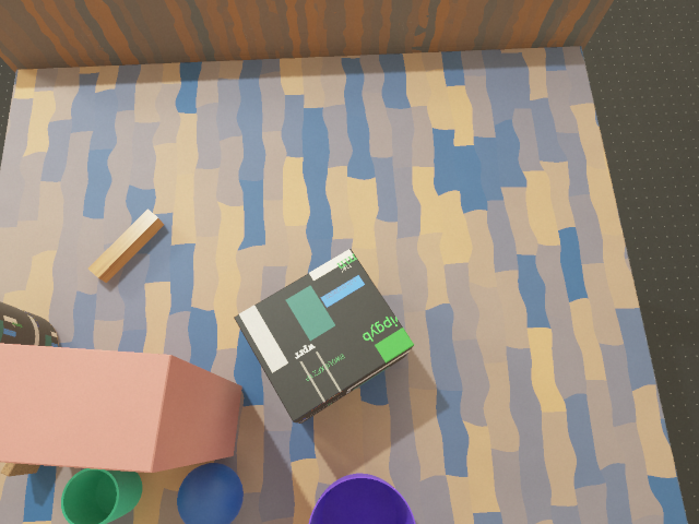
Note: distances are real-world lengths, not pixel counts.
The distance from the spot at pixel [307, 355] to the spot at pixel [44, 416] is 0.215 meters.
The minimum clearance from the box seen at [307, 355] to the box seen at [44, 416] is 0.033 meters.
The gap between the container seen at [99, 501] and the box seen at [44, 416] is 0.014 meters.
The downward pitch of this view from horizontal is 72 degrees.
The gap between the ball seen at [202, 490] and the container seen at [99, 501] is 0.043 meters.
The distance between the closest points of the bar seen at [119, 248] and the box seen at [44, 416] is 0.099 meters.
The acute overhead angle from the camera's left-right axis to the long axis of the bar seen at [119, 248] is 51 degrees.
